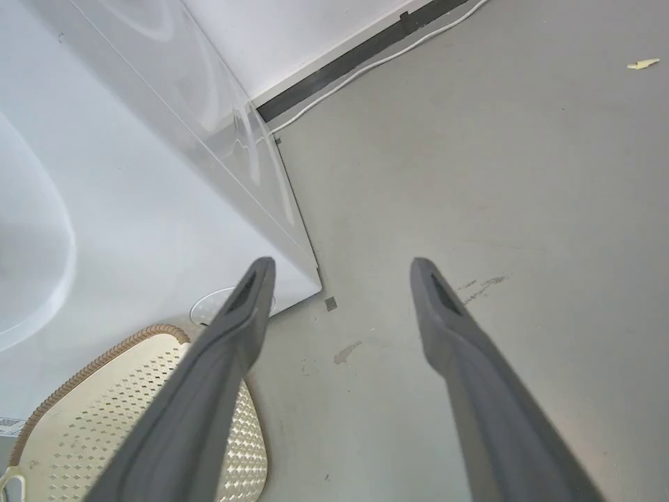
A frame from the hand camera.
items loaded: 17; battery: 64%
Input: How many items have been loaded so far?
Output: 17 items
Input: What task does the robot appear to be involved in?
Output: It may be a laundry task, though nothing is being handled at the moment.
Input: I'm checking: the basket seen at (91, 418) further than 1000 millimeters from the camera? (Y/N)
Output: N
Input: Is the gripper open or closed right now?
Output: It is open.
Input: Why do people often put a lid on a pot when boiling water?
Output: A lid traps heat, so the water boils faster and uses less energy.
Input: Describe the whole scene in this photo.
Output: The camera looks down past two dark gripper fingers at a plain grey floor with a few scuff marks. On the left is a large glossy white appliance-like object, with a cream perforated basket with a brown rim in front of it. A white cable runs along the base of the wall at the top, and a small yellowish scrap lies on the floor at the upper right.
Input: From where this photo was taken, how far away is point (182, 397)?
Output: 64 millimeters
